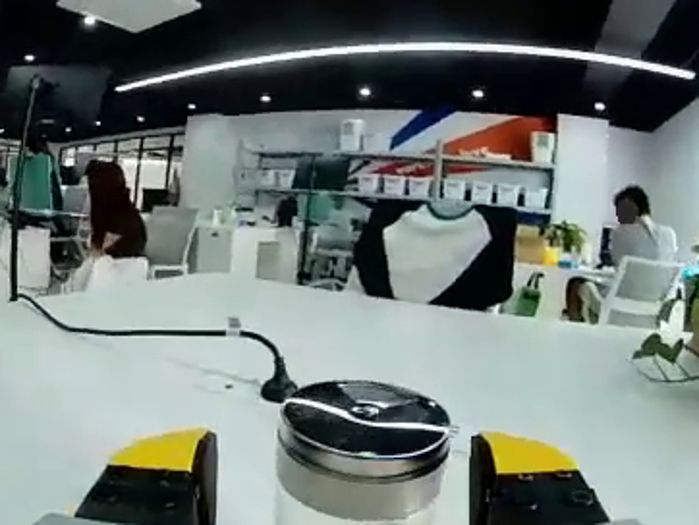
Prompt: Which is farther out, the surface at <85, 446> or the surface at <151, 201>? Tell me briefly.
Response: My answer is the surface at <151, 201>.

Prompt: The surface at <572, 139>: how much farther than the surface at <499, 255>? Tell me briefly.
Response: Depth difference is 3.33 metres.

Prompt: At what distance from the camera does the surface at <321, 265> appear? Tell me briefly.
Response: I'd say 4.50 metres.

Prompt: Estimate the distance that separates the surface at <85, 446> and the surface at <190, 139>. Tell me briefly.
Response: Estimated: 5.77 metres.

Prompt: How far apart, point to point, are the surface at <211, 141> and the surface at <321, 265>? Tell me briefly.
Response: I get 2.52 metres.

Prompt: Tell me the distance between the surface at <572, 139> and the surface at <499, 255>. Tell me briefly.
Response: They're about 4.32 metres apart.

